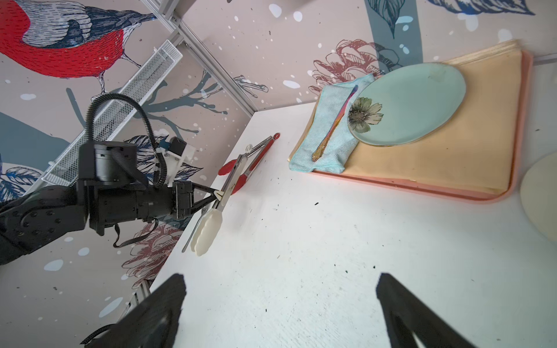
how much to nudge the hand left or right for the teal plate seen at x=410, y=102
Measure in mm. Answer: 254 mm right, roughly.
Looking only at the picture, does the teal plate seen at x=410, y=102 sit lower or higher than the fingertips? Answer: In the picture, the teal plate seen at x=410, y=102 appears higher than the fingertips.
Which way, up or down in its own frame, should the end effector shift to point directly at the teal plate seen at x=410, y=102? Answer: Go up.
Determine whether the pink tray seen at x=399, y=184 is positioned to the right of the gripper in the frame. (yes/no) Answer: yes
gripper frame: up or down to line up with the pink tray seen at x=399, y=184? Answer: Move down.
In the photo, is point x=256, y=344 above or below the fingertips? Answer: Point x=256, y=344 appears below the fingertips in the photo.
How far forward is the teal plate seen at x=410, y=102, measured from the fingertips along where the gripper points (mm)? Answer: The teal plate seen at x=410, y=102 is 339 mm ahead.
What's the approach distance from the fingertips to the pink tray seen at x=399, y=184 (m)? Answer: The pink tray seen at x=399, y=184: 0.224 m.
